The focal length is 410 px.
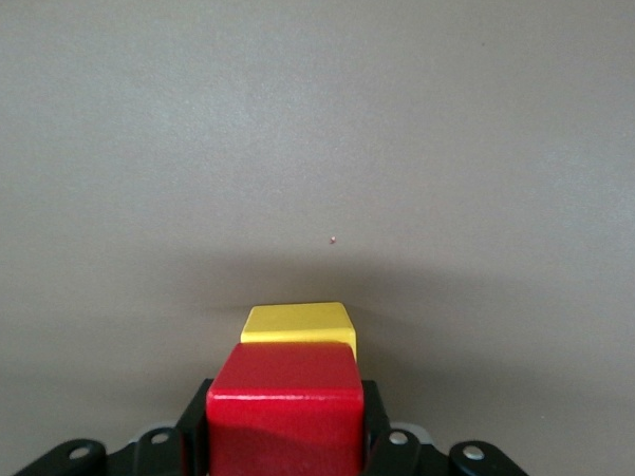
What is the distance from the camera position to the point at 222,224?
0.21 m

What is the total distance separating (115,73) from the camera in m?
0.20

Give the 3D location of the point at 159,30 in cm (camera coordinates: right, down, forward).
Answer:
(-7.7, -10.0, 19.8)

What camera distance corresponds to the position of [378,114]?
0.680ft

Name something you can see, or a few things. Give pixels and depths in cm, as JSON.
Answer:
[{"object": "yellow cube", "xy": [296, 324], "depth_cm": 18.2}, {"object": "red block", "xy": [282, 416], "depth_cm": 12.6}]

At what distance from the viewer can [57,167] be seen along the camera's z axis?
0.663ft

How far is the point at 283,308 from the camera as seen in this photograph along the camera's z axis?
0.682 feet

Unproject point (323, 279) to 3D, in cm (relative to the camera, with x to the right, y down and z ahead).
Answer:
(0.3, 2.2, 21.6)

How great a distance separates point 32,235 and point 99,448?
0.14 meters

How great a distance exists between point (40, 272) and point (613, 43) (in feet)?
1.03

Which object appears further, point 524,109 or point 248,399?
point 524,109

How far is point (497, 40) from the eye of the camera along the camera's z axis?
20.6 cm

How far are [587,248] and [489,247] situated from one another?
5.6 centimetres

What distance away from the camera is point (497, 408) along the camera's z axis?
0.23m

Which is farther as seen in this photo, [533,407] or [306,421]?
[533,407]

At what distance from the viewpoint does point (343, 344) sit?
16.6 centimetres

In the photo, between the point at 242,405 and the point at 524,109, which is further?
the point at 524,109

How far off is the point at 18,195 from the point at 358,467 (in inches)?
7.96
